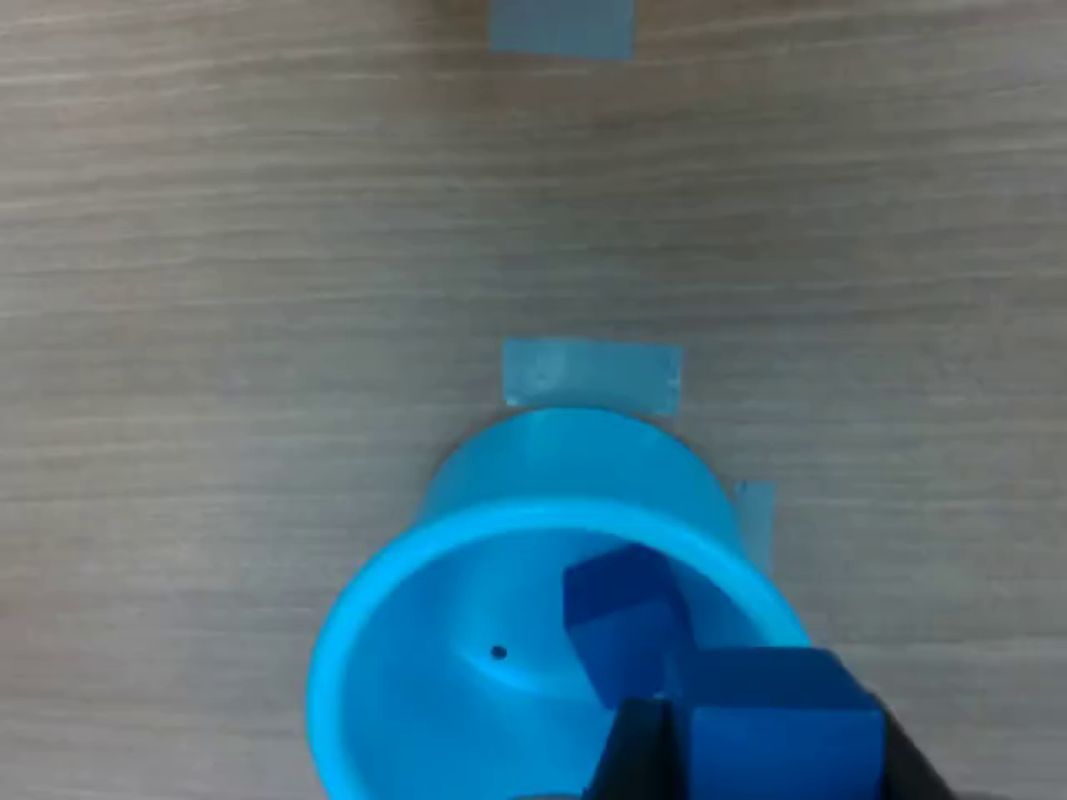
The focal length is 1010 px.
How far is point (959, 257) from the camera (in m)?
0.234
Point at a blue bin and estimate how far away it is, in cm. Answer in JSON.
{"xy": [450, 692], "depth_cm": 26.0}
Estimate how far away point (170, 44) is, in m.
0.231
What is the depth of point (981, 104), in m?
0.222
